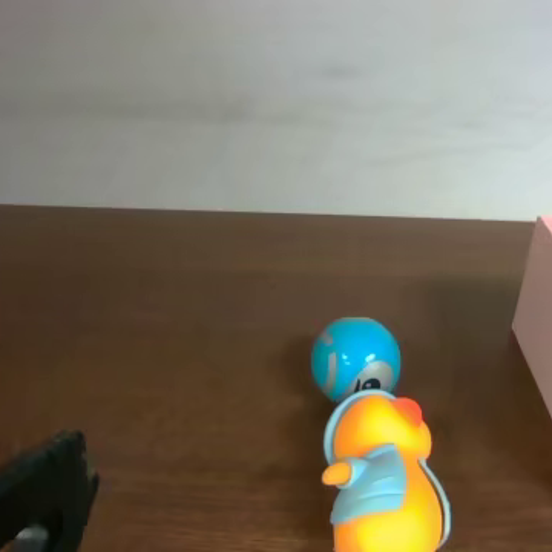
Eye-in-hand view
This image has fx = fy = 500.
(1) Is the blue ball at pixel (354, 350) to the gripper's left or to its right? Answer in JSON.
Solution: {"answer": "right"}
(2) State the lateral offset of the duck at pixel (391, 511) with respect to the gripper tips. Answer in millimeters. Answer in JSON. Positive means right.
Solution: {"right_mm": 26}
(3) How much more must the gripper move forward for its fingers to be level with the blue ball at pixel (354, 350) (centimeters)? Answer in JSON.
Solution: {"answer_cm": 19.1}
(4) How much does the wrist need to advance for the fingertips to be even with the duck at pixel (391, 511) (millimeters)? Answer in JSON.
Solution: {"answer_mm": 82}
